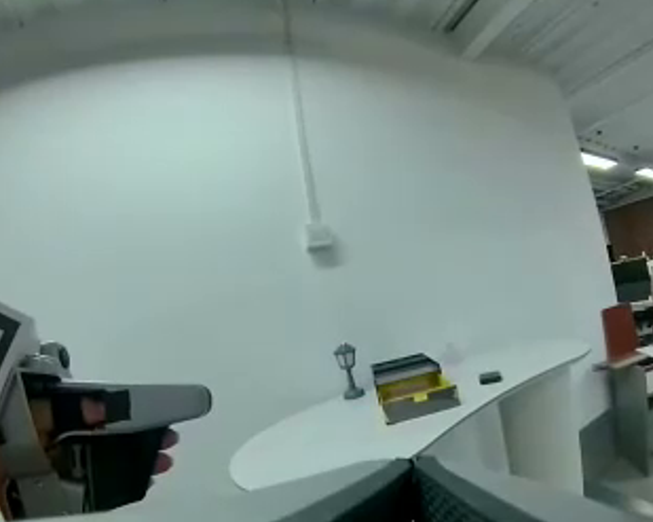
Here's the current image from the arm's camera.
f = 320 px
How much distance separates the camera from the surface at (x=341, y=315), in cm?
It's about 117 cm away.
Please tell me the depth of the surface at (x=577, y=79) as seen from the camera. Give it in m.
It's about 2.00 m away.
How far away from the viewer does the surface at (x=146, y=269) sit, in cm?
It's roughly 107 cm from the lens.
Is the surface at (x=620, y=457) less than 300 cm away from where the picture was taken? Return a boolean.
true
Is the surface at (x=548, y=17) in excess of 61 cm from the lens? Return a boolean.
true
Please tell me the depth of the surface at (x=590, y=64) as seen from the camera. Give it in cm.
The surface at (x=590, y=64) sits about 180 cm away.
